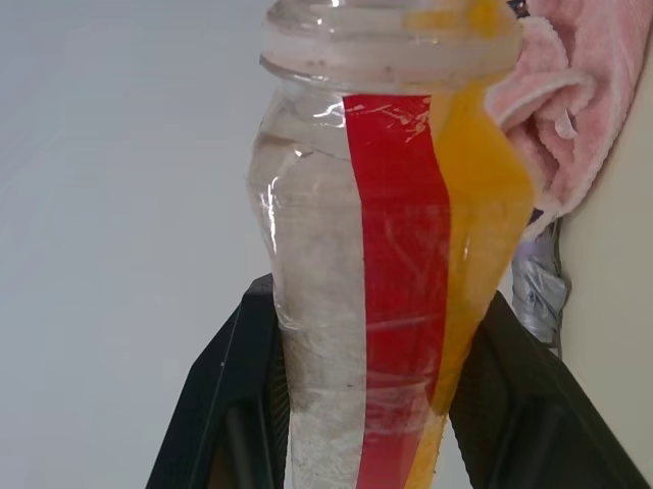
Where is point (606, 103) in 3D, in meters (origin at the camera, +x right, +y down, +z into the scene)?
(0.243, -0.125, 0.346)

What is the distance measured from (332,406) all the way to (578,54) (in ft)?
1.48

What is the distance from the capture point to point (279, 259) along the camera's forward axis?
64 mm

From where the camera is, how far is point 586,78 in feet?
1.16

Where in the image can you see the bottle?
(480, 204)

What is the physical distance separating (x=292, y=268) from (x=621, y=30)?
0.41 meters

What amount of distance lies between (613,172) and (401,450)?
0.38 meters

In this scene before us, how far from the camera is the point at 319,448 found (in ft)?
0.27

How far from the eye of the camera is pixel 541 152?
42.5 centimetres

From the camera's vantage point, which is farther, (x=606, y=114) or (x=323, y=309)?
(x=606, y=114)

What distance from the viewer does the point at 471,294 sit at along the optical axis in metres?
0.06

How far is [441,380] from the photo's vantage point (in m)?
0.07

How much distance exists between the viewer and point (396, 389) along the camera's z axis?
71mm

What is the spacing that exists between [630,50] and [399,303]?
386mm

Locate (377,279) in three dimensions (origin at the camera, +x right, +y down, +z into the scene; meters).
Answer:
(0.008, 0.005, 0.061)

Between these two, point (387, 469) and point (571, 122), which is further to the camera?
point (571, 122)

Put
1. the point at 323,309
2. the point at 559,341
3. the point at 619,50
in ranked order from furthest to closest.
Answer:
the point at 559,341, the point at 619,50, the point at 323,309

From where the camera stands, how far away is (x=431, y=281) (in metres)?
0.06
